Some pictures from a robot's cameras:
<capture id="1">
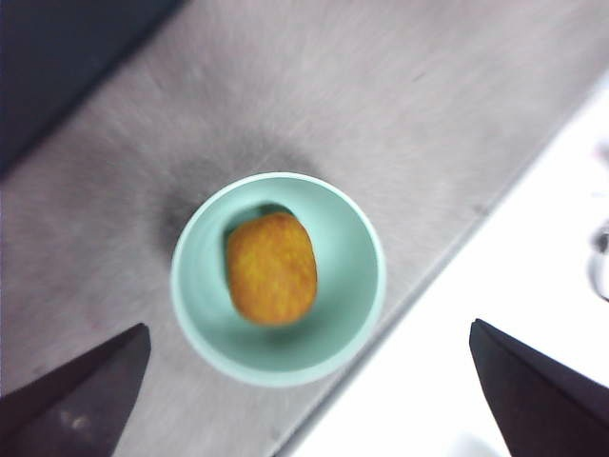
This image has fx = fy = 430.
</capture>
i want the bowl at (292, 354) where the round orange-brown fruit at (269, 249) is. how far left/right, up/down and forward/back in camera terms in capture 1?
1.4 centimetres to the left, 6.4 centimetres up, 0.4 centimetres back
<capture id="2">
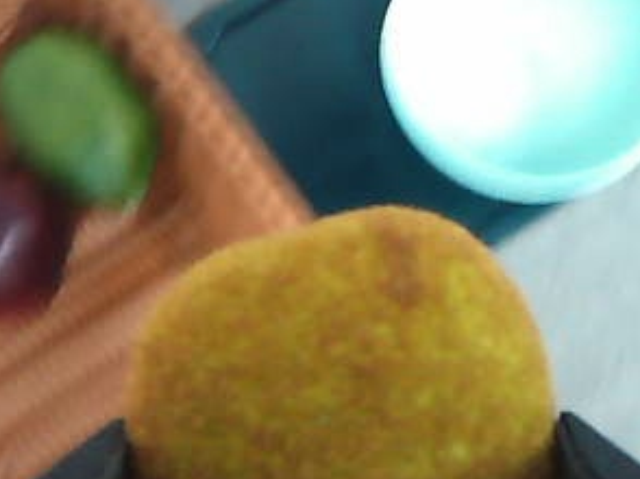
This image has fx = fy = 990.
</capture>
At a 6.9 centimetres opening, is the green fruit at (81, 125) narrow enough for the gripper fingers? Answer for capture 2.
yes
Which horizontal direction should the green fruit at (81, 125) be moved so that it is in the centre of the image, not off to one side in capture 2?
right
